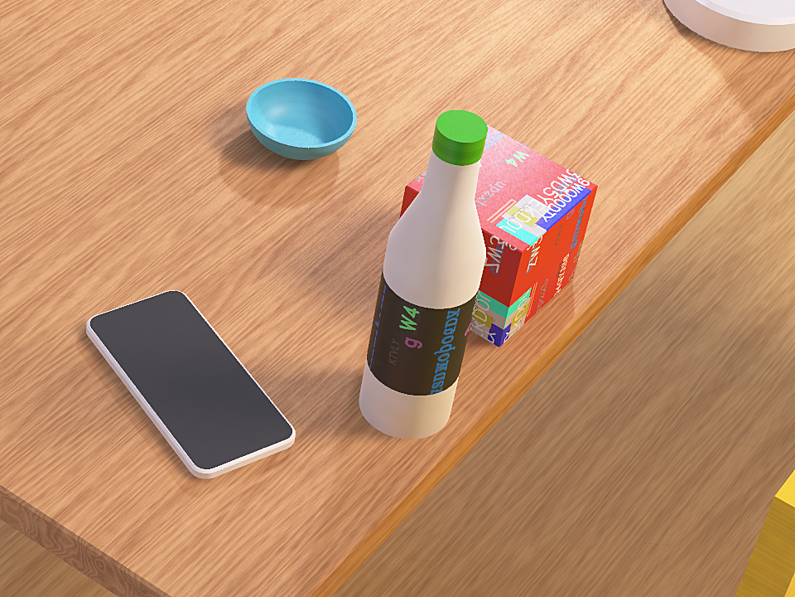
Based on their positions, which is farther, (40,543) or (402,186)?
(402,186)

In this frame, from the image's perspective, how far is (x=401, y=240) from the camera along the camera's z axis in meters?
1.23

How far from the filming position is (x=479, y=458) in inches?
95.02

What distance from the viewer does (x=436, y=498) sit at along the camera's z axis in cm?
235.9

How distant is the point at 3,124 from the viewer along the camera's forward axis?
1.49 metres

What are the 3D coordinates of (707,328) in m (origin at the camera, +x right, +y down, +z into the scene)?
(0.393, 0.038, 2.634)

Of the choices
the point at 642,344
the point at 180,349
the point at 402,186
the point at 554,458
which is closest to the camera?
the point at 180,349

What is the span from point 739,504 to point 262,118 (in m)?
1.09

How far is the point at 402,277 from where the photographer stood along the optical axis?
4.064ft

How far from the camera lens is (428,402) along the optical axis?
130.3 centimetres

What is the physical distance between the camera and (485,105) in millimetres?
1590

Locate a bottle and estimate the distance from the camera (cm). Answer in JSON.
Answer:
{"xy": [428, 289], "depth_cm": 123.5}

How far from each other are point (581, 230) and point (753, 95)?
301 mm

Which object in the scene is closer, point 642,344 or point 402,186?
point 402,186

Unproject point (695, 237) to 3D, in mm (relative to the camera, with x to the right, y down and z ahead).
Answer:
(396, -81, 2763)

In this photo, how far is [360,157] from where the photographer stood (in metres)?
1.52

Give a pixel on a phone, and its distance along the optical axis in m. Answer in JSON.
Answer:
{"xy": [190, 384], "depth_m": 1.320}

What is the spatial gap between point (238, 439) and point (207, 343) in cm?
8.5

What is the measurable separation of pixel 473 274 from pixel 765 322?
1.48 m
